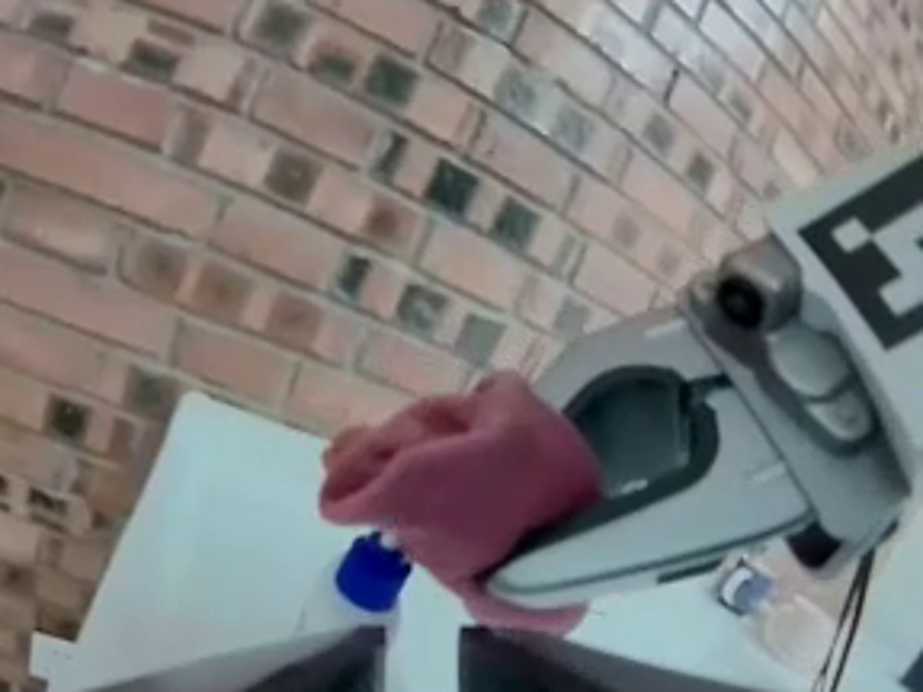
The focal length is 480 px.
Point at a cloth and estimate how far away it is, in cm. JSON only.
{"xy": [472, 472], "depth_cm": 12.8}
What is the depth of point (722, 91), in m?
0.483
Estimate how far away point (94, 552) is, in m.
0.497
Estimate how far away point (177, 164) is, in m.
0.389
